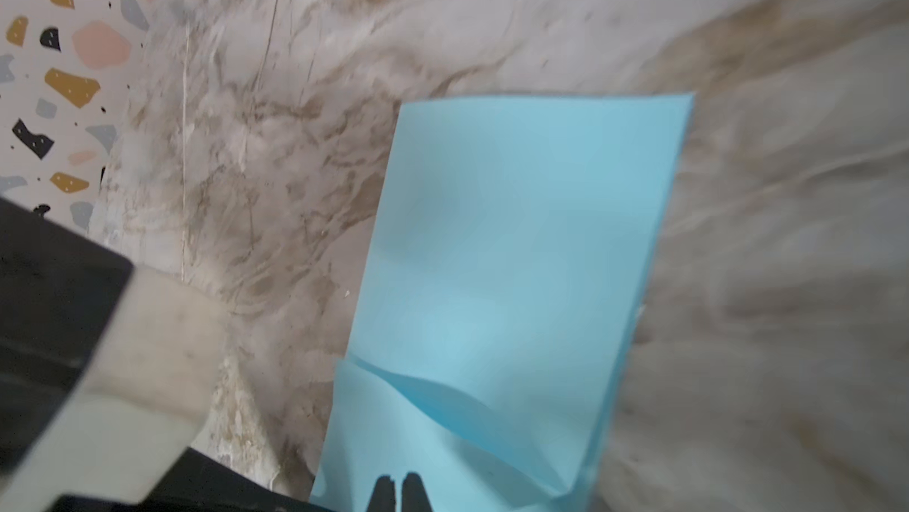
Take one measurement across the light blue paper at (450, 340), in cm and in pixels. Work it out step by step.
Actual size ≈ 10.0 cm
Endpoints: (355, 317), (617, 381)
Apparent size = √((617 - 355)² + (381 - 317)²) = 270 px
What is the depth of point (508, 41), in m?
0.138
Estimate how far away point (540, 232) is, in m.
0.119
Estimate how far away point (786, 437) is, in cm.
8.0
